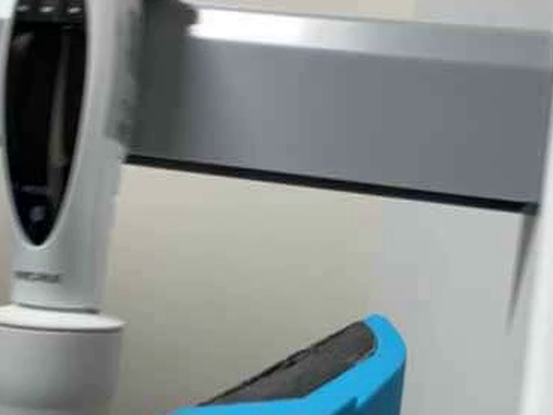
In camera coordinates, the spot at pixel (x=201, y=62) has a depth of 0.200m.
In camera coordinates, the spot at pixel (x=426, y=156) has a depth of 0.188m.
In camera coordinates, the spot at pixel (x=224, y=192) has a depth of 0.855m.
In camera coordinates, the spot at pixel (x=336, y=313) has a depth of 0.838m.
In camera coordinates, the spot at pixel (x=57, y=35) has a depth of 0.187m.
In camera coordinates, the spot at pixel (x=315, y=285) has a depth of 0.841m.
